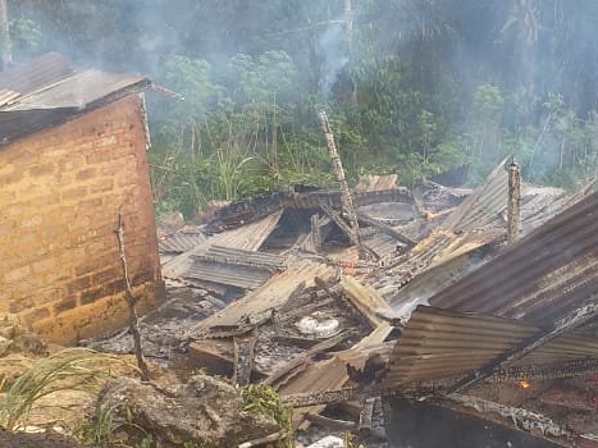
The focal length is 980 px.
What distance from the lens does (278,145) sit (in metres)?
20.8

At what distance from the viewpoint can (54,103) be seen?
944cm

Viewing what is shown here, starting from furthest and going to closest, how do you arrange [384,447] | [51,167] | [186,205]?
[186,205] → [51,167] → [384,447]

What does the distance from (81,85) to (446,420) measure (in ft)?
16.2

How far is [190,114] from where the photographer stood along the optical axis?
19318 mm

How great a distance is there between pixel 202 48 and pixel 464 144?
679cm

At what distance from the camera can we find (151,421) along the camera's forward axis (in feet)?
15.1

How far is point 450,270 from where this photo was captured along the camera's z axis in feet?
32.7

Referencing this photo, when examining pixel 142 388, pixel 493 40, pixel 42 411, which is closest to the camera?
pixel 142 388

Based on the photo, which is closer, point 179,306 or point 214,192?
point 179,306

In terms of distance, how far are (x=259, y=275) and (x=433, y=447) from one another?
4968 mm

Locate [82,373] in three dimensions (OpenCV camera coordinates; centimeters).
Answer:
(-124, 87, 599)

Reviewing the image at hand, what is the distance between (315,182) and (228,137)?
2501 mm

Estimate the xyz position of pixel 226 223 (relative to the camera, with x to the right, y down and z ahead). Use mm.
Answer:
(-1006, -7, 14362)

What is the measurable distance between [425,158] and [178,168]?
5.47 meters

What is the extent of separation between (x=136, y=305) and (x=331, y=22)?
495 inches

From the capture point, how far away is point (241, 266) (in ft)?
40.5

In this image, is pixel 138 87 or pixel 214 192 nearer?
pixel 138 87

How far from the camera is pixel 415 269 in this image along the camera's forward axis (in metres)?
11.6

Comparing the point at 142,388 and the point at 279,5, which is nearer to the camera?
the point at 142,388

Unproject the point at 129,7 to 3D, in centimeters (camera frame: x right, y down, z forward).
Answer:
(-389, -512, 2407)

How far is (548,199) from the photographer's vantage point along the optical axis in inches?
506

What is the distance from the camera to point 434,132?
2118 cm
